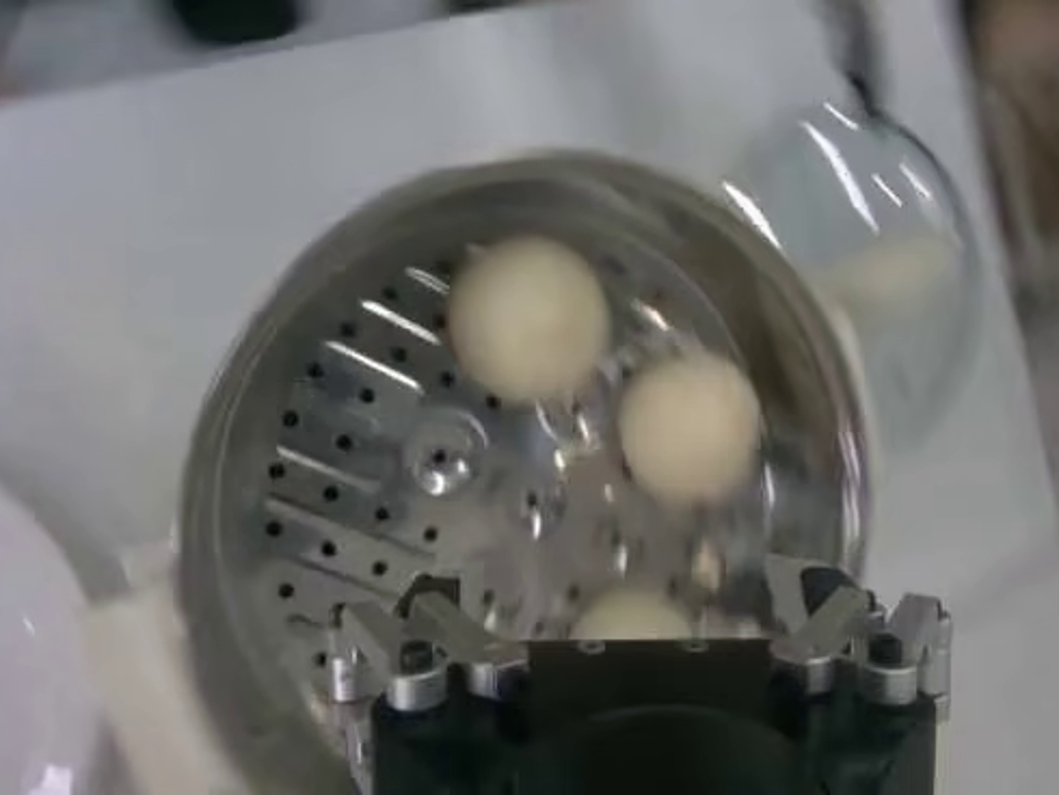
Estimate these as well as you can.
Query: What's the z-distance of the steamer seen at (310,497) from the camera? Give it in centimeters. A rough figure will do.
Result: 31 centimeters.
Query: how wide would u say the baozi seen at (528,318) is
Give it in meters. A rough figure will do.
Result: 0.07 meters.
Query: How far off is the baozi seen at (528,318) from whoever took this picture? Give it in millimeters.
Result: 305 millimeters.
